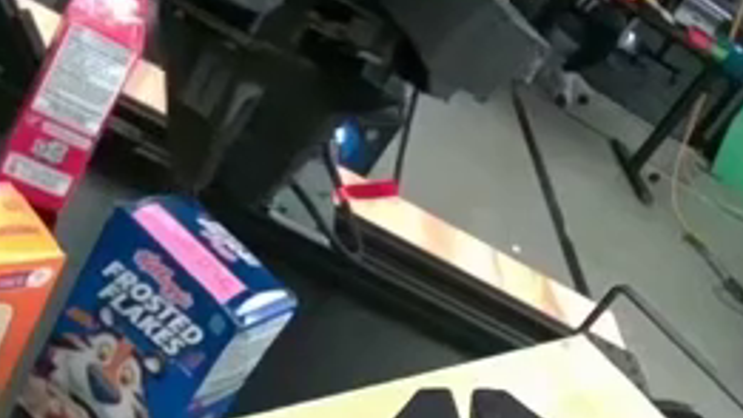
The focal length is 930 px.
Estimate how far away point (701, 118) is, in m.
4.872
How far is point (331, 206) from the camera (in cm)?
68.8
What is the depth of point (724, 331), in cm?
363.9
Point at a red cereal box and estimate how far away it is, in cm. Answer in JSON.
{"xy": [98, 44], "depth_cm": 48.6}
